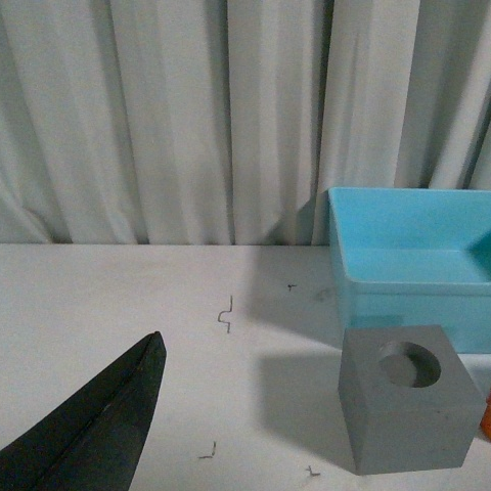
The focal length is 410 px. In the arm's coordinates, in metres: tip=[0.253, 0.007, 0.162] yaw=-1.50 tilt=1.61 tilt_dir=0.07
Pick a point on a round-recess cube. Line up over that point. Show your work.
Round-recess cube: at (407, 410)
Where the gripper would land: below the image
Offset right in the image ~ 0.085 m
Offset up in the image ~ 0.124 m
Image right, in the arm's axes = (cos(yaw), sin(yaw)) = (cos(-1.50), sin(-1.50)) = (0.071, -0.997)
Image up, in the arm's axes = (-sin(yaw), cos(yaw)) = (0.997, 0.071)
Move = offset right * image right + offset up * image up = 0.085 * (0.071, -0.997) + 0.124 * (0.997, 0.071) = (0.130, -0.076) m
Goal = tip + move = (0.253, 0.007) + (0.130, -0.076) = (0.383, -0.069) m
Distance to move = sqrt(0.130**2 + (-0.076)**2) = 0.151 m
Lined up before the move (within 0.02 m)? 0.151 >= 0.02, so no
